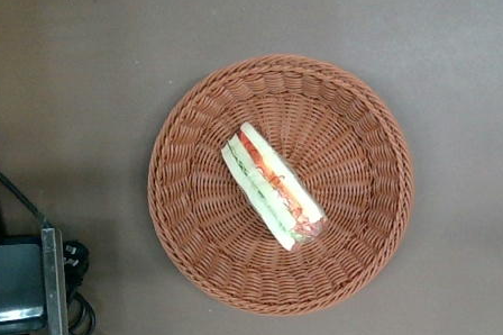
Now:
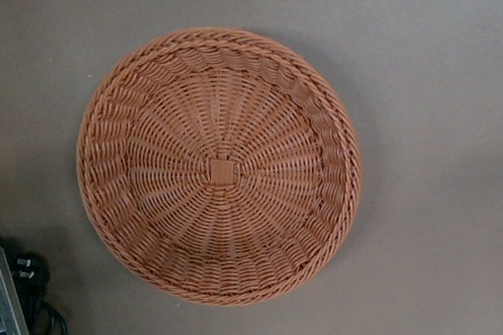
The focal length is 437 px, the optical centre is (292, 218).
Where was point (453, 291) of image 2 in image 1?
[468, 325]
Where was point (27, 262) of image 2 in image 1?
[73, 250]
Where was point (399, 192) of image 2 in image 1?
[433, 227]
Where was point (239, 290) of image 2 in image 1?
[279, 301]
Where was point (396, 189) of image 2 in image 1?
[432, 224]
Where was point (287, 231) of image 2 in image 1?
[329, 250]
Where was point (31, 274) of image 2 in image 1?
[76, 262]
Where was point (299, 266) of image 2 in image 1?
[339, 285]
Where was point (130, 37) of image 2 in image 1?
[216, 53]
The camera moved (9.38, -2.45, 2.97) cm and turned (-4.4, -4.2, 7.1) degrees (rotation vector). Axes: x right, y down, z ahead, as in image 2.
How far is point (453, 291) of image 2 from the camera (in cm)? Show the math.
In image 1: (468, 325)
Lens distortion: small
Corrected for the turn = (468, 325) rotated by (4.4, 4.2, -7.1) degrees = (514, 268)
Disparity in x = 514 − 453 = 61 px
Pixels from centre = 514 − 292 = 222 px
Depth = (focal length × move right − pixels from centre × move ahead) / disparity = (437 × 9.38 − 222 × 2.97) / 61 = (4099.06 − 659.34) / 61 = 3439.72 / 61 = 56.4 cm
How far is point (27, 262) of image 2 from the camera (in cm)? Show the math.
In image 1: (73, 250)
Lens distortion: small
Corrected for the turn = (73, 250) rotated by (4.4, 4.2, -7.1) degrees = (116, 240)
Disparity in x = 116 − 27 = 89 px
Pixels from centre = 116 − 292 = -176 px
Depth = (focal length × move right − pixels from centre × move ahead) / disparity = (437 × 9.38 − (-176) × 2.97) / 89 = (4099.06 − (-522.72)) / 89 = 4621.78 / 89 = 51.9 cm
